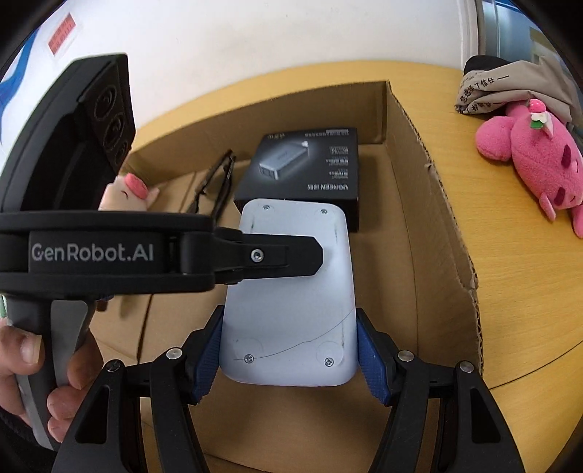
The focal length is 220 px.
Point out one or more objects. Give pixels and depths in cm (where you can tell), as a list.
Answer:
- open cardboard box (430, 204): 11.1 cm
- yellow table (510, 273)
- pink pig plush (128, 193): 23.4 cm
- beige cloth bag (510, 84)
- black charger box (306, 171): 17.2 cm

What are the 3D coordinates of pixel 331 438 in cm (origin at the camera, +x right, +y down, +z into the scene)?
(2.9, 12.9, 11.2)

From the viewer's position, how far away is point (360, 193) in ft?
0.670

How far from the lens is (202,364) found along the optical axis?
72 mm

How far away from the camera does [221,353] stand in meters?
0.094

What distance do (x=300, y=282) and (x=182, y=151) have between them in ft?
0.910

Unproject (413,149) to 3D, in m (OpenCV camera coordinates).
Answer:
(0.088, -0.072, 0.129)

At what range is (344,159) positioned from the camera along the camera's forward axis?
16.9 cm

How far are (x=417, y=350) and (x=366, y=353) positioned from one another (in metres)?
0.073

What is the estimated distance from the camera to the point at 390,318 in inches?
5.69

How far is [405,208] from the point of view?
172mm

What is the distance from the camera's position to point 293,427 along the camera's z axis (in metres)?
0.123

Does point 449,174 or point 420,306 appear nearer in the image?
point 420,306

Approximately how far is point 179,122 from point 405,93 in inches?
22.98

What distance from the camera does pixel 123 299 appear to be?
222 mm

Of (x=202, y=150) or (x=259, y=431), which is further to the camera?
(x=202, y=150)

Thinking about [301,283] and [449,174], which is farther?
[449,174]

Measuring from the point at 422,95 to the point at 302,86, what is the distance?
0.868 feet
